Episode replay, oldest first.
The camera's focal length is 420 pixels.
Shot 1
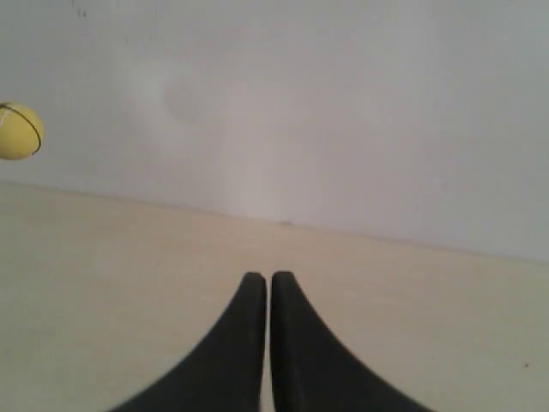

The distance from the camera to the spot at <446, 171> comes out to 21.6 inches.
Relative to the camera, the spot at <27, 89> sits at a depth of 27.5 inches.
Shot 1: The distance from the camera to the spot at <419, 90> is 20.1 inches.
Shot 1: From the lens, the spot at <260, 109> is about 22.7 inches away.
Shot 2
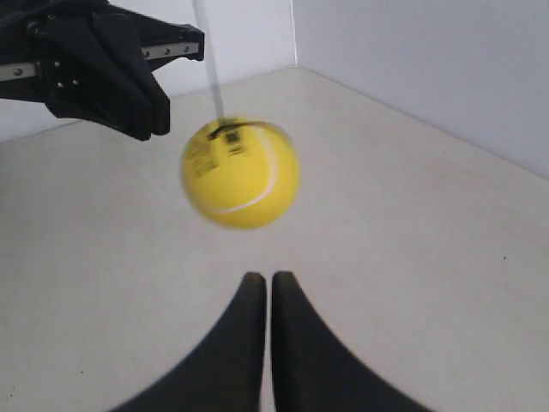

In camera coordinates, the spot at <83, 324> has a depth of 14.8 inches.
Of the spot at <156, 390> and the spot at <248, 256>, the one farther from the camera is the spot at <248, 256>.
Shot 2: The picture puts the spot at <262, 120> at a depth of 29.8 inches.
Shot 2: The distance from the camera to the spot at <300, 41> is 37.6 inches.
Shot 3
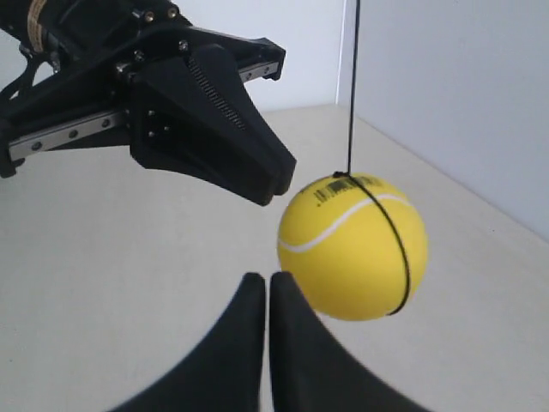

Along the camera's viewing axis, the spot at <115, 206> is 21.3 inches out.
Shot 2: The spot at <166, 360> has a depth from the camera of 13.2 inches.
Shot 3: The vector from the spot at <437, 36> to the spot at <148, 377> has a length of 22.7 inches.
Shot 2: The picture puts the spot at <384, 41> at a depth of 27.5 inches.
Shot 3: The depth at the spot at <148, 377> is 12.5 inches.
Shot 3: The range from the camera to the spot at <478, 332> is 14.2 inches.
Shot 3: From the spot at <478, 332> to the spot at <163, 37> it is 13.4 inches.
